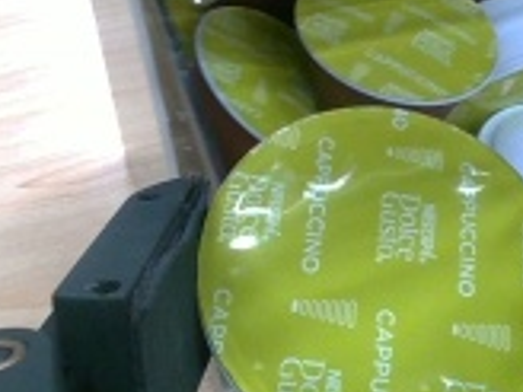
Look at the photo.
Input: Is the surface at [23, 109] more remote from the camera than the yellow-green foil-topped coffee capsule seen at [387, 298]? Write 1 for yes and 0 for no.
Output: 1
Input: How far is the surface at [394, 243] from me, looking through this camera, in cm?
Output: 8.6
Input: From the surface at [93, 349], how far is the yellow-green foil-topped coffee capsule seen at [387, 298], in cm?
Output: 3.5
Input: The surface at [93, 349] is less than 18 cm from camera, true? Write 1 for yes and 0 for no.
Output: 1
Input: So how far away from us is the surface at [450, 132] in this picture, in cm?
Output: 9.2
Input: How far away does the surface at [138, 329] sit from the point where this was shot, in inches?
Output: 2.9
